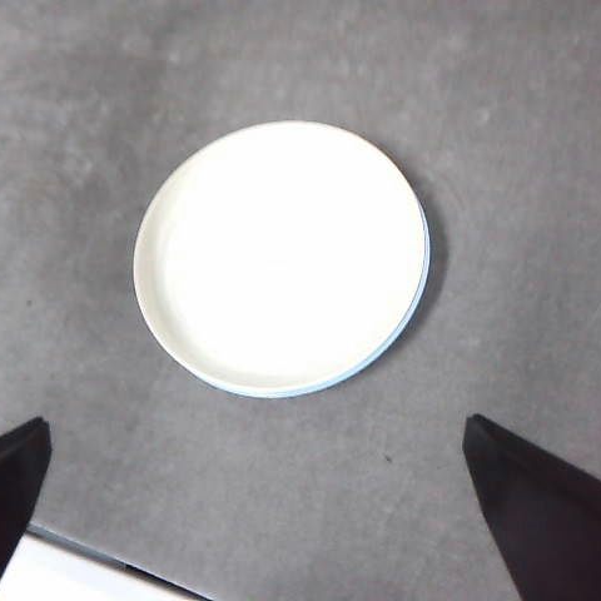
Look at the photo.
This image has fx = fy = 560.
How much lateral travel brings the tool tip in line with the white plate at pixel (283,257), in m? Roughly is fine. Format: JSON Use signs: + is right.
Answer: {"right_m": 0.02}
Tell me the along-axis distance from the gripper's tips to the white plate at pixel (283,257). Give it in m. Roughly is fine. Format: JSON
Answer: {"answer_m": 0.29}
